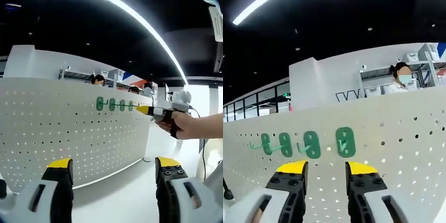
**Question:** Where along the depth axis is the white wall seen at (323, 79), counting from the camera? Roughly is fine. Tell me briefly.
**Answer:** Maybe 9ft.

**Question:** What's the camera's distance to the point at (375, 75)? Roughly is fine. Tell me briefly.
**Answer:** Depth: 8ft.

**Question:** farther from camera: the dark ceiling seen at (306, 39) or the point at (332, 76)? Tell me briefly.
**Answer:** the point at (332, 76)

